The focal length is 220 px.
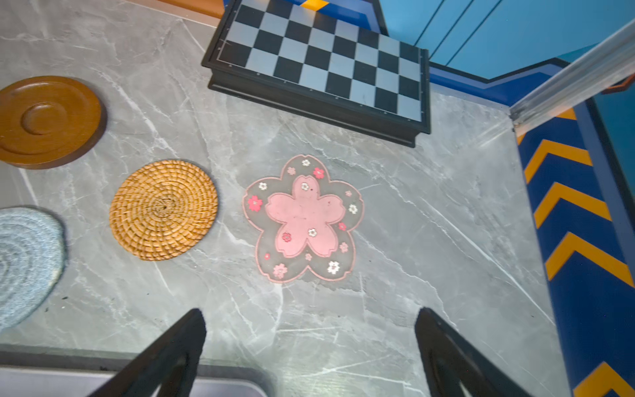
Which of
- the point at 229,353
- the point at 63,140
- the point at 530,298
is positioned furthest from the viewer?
the point at 530,298

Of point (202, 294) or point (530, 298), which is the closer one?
point (202, 294)

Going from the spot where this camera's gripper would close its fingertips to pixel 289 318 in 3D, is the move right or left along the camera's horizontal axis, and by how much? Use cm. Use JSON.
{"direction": "left", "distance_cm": 2.1}

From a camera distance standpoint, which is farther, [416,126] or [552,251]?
[552,251]

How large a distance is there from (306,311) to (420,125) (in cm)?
27.3

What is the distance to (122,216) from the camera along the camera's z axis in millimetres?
236

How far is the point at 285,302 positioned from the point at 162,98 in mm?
288

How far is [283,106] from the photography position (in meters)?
0.320

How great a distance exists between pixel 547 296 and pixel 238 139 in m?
0.470

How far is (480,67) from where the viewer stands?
0.397 m

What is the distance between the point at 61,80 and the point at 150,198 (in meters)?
0.179

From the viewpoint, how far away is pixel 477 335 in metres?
0.273

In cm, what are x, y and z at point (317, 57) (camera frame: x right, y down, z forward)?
(1.1, -17.9, 31.7)

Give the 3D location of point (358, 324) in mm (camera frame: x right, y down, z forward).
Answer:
(55, 140, 251)

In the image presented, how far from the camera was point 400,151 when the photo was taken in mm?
340

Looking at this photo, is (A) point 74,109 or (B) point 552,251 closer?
(A) point 74,109

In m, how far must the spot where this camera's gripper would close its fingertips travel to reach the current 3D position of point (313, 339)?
0.174

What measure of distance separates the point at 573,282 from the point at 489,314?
0.184m

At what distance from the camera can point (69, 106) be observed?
26.0 centimetres

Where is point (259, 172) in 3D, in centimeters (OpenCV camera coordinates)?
(-6.4, -2.3, 28.6)

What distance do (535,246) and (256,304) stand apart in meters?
0.407

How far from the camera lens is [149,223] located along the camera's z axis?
24.0 cm

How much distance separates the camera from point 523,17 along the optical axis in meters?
0.322

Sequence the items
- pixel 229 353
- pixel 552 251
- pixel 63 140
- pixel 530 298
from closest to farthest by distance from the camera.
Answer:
1. pixel 229 353
2. pixel 63 140
3. pixel 530 298
4. pixel 552 251

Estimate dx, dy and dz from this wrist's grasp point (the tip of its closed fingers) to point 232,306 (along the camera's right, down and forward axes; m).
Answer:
(-0.080, 0.062, 0.139)

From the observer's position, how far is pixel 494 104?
1.421 ft

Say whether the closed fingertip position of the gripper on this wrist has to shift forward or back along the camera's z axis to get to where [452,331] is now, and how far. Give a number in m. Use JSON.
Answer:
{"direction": "back", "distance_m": 0.019}
